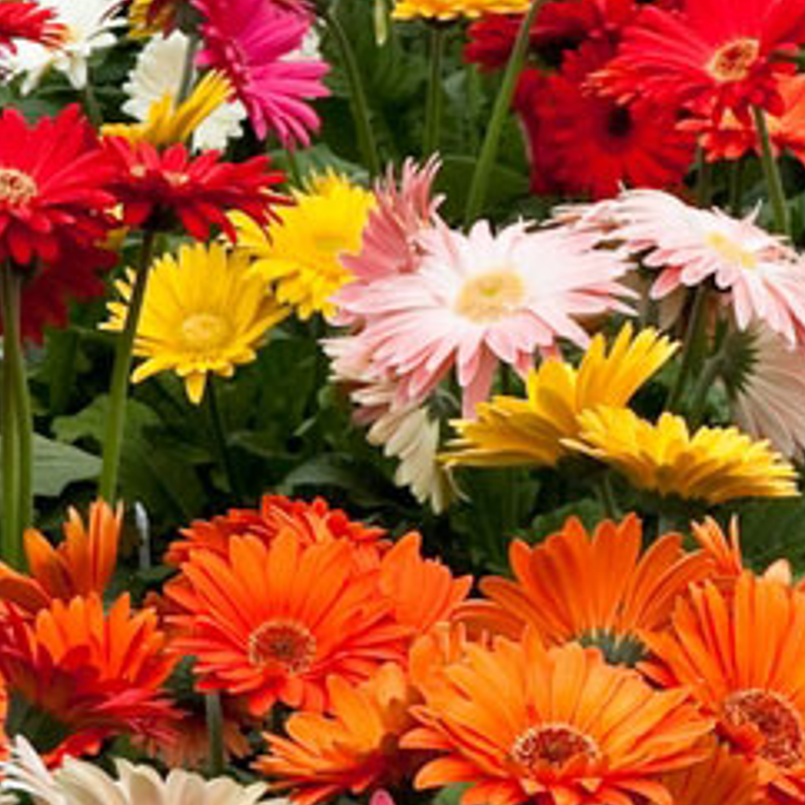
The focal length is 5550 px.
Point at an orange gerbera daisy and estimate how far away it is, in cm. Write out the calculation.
Location: (553, 733)
Edges: (417, 723), (710, 743)
Size in pixels = √((710 − 417)² + (743 − 723)²) = 294 px
True size ≈ 8.6 cm
Depth = focal length × true size ÷ size in pixels = 5550 × 8.6 ÷ 294 = 162.3 cm
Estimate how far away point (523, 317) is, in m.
2.077
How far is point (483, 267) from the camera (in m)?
2.123
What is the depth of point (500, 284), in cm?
212.1
